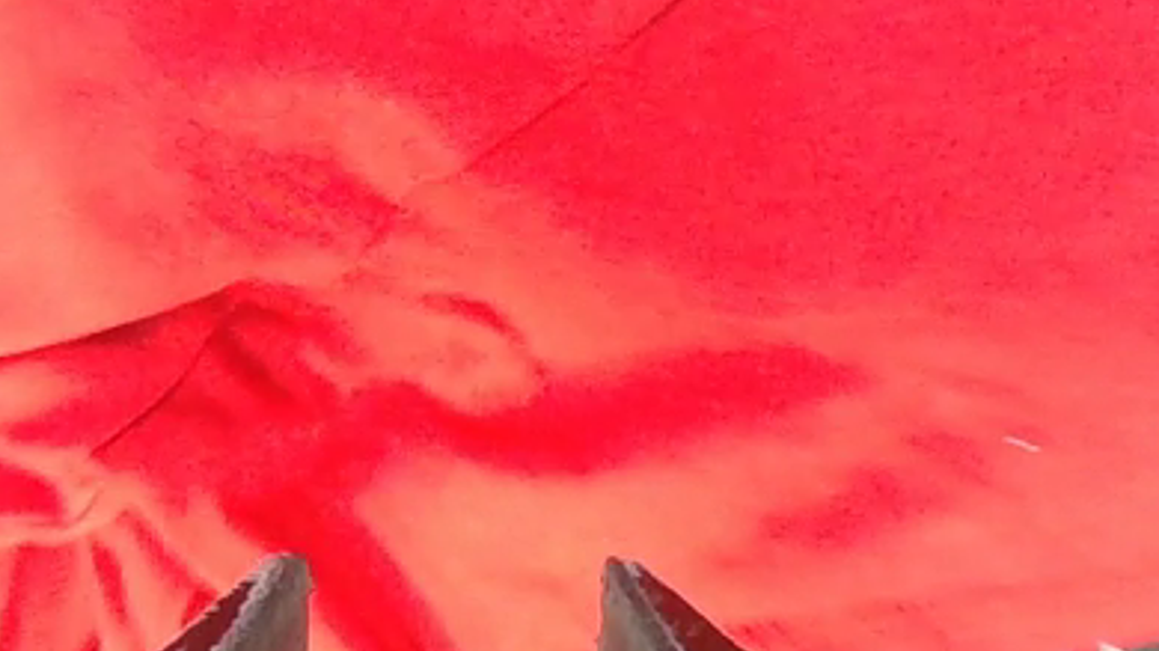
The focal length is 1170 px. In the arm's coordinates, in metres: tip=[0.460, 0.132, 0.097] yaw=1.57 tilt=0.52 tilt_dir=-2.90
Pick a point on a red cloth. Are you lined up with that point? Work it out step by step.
Red cloth: at (471, 156)
Spot straight below the gripper: (507, 396)
Gap right in the image ≈ -0.004 m
Gap up in the image ≈ 0.046 m
Image right, in the arm's axes = (cos(yaw), sin(yaw)) = (cos(1.57), sin(1.57)) = (0.001, 1.000)
Image up, in the arm's axes = (-sin(yaw), cos(yaw)) = (-1.000, 0.001)
Move = gap right × image right + gap up × image up = -0.004 × (0.001, 1.000) + 0.046 × (-1.000, 0.001) = (-0.046, -0.004) m
Target = tip + move = (0.460, 0.132) + (-0.046, -0.004) = (0.414, 0.128) m
Distance to move = √((-0.046)² + (-0.004)²) = 0.046 m
Lined up (within 0.02 m)? 0.046 ≥ 0.02, so no
